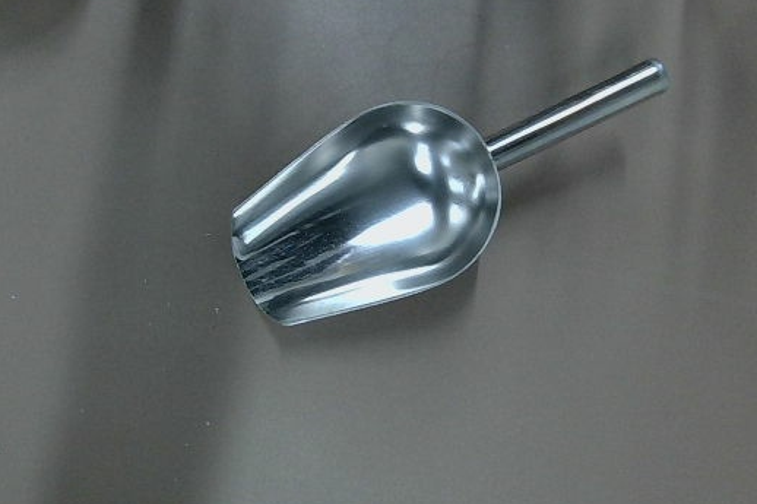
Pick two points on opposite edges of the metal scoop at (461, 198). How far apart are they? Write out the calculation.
Actual size: about 8.0 cm
Endpoints: (430, 104), (480, 254)
Size in pixels = sqrt((480 - 430)^2 + (254 - 104)^2) = 158 px
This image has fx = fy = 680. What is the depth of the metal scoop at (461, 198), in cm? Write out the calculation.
Depth = focal length * actual size / size in pixels = 680 * 8.0 / 158 = 34.4 cm
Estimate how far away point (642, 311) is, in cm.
38.0
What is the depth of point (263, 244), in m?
0.366
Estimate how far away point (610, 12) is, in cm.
39.3
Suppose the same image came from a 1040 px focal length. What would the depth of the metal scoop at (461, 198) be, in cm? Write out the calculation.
Depth = focal length * actual size / size in pixels = 1040 * 8.0 / 158 = 52.7 cm
